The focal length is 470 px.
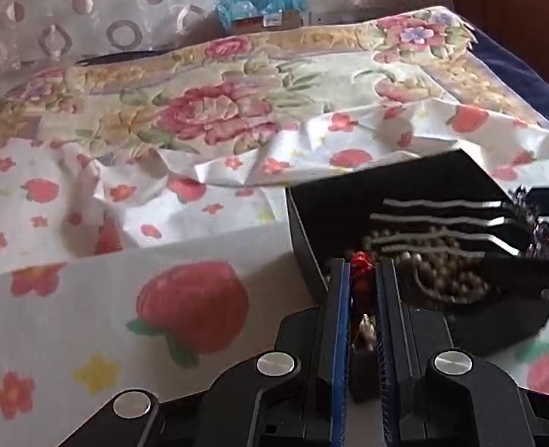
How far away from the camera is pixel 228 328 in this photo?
28.3cm

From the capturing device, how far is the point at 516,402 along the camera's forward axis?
6.5 centimetres

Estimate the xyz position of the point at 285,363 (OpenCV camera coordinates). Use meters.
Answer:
(0.001, 0.026, 0.083)

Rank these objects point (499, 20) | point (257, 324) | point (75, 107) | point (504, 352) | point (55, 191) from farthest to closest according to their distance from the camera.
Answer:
point (499, 20) → point (75, 107) → point (55, 191) → point (257, 324) → point (504, 352)

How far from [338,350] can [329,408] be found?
1.5 cm

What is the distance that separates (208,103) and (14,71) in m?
1.331

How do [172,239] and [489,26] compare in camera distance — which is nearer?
[172,239]

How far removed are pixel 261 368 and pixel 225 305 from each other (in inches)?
8.53

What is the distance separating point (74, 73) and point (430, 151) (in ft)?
3.335

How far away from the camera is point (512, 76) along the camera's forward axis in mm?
1039

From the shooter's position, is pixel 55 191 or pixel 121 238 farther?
pixel 55 191

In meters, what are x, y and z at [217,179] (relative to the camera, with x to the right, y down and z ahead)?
(-0.103, -0.077, 0.832)

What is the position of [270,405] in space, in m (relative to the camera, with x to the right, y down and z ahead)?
(-0.002, 0.032, 0.077)

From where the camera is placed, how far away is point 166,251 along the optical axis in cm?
33.7

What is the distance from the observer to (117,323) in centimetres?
29.2

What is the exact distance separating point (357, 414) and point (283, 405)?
172mm

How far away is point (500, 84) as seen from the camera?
3.347 feet

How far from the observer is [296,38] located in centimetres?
126.6

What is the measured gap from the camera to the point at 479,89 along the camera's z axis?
101.4cm

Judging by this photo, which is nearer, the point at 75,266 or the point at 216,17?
the point at 75,266

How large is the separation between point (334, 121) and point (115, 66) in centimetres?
71.1

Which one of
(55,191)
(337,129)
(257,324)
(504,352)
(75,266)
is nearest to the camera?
(504,352)

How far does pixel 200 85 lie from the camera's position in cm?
115.1
